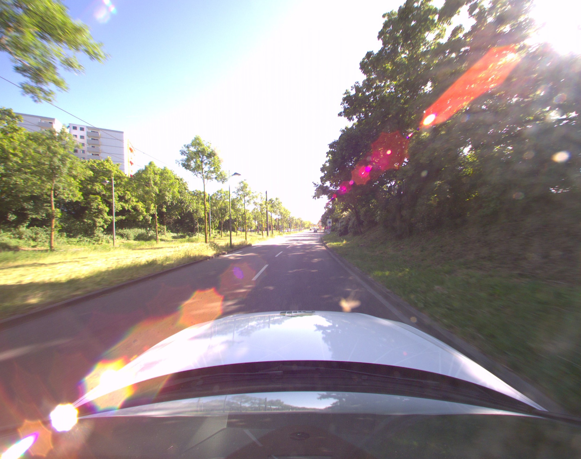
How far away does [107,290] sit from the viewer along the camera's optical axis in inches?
211

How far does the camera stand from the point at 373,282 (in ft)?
18.6

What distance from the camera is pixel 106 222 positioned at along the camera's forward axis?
96.1 ft

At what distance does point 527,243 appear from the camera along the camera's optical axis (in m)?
5.53

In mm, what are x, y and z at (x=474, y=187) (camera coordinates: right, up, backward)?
(6950, 1542, -8409)

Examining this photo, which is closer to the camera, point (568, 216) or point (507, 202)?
point (568, 216)

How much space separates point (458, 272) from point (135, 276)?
9062mm

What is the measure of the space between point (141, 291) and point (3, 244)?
26.6 meters

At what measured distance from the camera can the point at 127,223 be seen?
125 ft

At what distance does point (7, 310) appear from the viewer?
387 centimetres

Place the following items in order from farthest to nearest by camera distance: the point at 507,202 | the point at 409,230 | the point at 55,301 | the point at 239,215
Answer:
1. the point at 239,215
2. the point at 409,230
3. the point at 507,202
4. the point at 55,301

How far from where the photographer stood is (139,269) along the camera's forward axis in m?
7.90

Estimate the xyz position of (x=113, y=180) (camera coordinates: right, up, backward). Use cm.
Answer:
(-2554, 666, -3076)

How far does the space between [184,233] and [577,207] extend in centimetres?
5818

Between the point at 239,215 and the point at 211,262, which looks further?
the point at 239,215

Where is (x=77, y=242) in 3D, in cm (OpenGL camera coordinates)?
(-2597, -164, -2601)

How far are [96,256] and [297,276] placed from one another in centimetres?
1450

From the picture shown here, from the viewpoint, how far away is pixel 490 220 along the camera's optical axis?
806cm

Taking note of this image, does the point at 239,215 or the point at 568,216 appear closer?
the point at 568,216

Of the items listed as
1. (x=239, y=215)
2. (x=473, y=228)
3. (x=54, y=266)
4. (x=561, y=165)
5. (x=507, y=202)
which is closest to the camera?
(x=561, y=165)

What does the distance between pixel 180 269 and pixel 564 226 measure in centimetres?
1176

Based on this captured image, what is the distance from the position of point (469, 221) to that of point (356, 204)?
5.26 meters

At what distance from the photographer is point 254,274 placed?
25.0 ft
